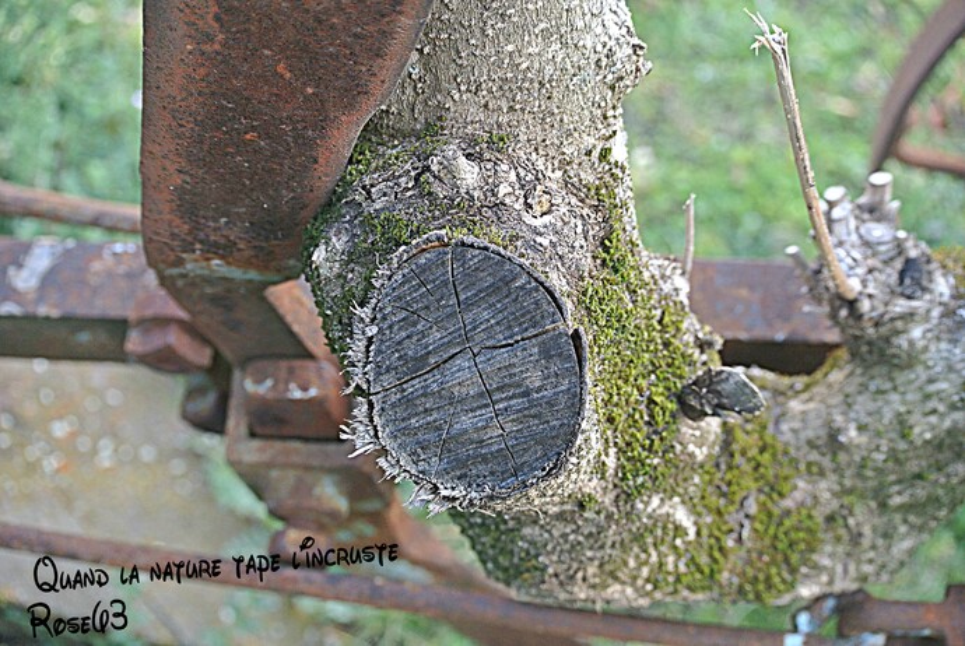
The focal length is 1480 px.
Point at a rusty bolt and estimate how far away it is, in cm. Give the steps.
Location: (294, 399)
Edges: (244, 390), (347, 407)
Apparent span = sqrt((347 - 244)**2 + (407 - 390)**2) = 104 px
Real span ~ 4.2 cm
Distance from the camera = focal length * real span / apparent span = 1480 * 4.2 / 104 = 59.8 cm
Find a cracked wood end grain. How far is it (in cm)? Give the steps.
Location: (469, 375)
Edges: (455, 241), (483, 501)
Apparent span = sqrt((483 - 455)**2 + (501 - 241)**2) = 262 px
Real span ~ 7.2 cm
Distance from the camera = focal length * real span / apparent span = 1480 * 7.2 / 262 = 40.7 cm
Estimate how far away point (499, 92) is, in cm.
43.4
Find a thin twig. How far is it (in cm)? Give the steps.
Location: (800, 150)
Edges: (758, 16), (845, 298)
Apparent span = sqrt((845 - 758)**2 + (298 - 16)**2) = 295 px
Real span ~ 8.8 cm
Distance from the camera = focal length * real span / apparent span = 1480 * 8.8 / 295 = 44.1 cm
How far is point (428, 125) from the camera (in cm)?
44.0
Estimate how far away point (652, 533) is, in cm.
50.2
